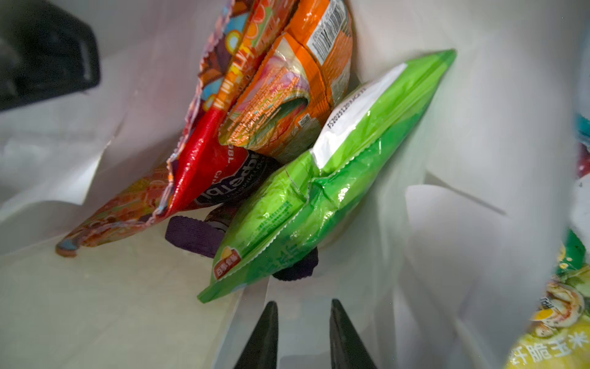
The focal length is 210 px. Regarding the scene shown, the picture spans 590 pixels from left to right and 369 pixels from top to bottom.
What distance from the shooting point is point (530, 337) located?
221mm

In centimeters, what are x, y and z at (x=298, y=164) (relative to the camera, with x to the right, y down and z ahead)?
(0.0, -1.2, 10.2)

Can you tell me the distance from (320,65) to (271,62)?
0.031 metres

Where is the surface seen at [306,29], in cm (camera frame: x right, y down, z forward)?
(0.5, -8.5, 11.6)

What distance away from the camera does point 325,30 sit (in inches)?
4.76

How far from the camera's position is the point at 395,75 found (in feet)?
0.332

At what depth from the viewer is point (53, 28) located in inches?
2.19

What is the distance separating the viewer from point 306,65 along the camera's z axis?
12.2 cm

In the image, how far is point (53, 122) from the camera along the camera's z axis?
0.071 meters

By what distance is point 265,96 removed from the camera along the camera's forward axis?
120 millimetres

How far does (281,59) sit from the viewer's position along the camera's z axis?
0.117 metres

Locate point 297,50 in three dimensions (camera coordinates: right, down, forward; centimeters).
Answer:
(0.0, -7.5, 11.8)

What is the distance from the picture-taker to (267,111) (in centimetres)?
12.1
